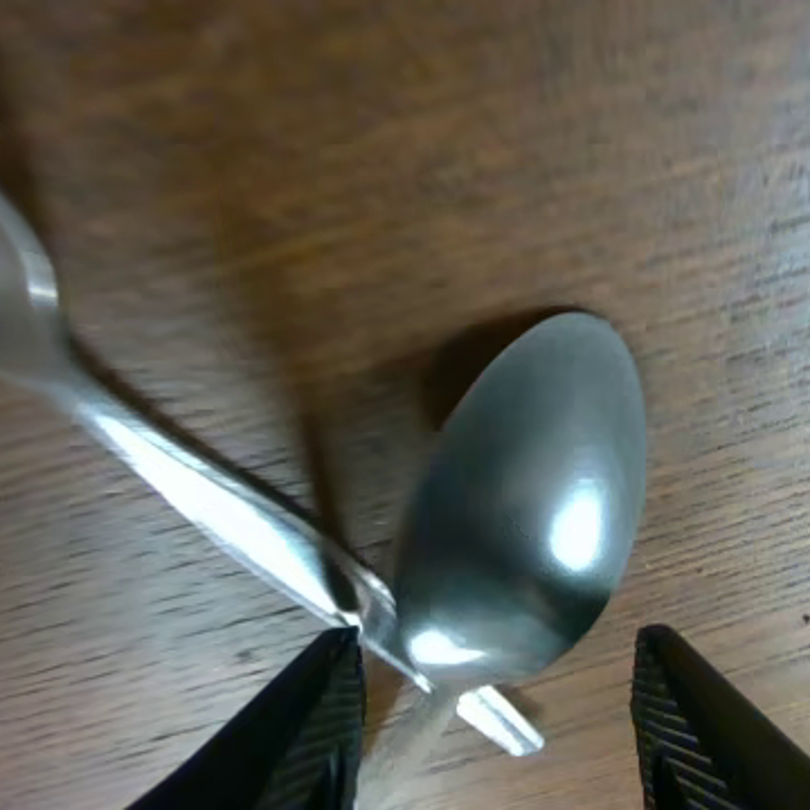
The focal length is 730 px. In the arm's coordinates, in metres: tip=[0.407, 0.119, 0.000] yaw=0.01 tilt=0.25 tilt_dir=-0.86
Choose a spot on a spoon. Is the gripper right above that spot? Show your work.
Spoon: at (525, 516)
Going straight down, the gripper lands at: (497, 665)
Error right in the picture ≈ 0.002 m
Error up in the picture ≈ 0.028 m
Picture right, in the arm's axes = (cos(yaw), sin(yaw)) = (cos(0.01), sin(0.01)) = (1.000, 0.010)
Picture up, in the arm's axes = (-sin(yaw), cos(yaw)) = (-0.010, 1.000)
Move = error right × picture right + error up × picture up = 0.002 × (1.000, 0.010) + 0.028 × (-0.010, 1.000) = (0.002, 0.028) m
New position = tip + move = (0.407, 0.119) + (0.002, 0.028) = (0.409, 0.147) m
Length of the move = √(0.002² + 0.028²) = 0.028 m
Lined up (within 0.02 m)? 0.028 ≥ 0.02, so no
